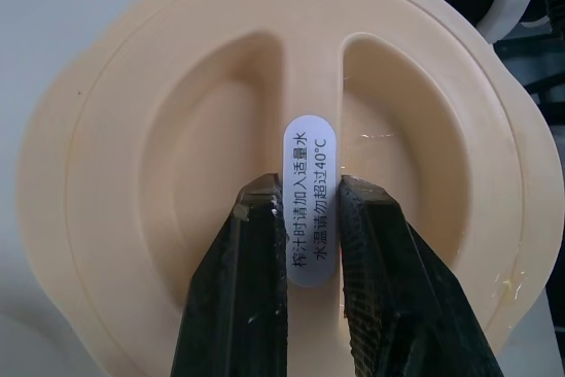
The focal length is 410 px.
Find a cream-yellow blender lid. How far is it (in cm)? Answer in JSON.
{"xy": [147, 137], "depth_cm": 10.3}
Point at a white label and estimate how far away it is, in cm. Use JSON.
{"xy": [309, 137], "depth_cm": 9.8}
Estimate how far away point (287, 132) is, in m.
0.099
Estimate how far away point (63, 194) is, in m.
0.099
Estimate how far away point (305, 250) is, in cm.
9.5
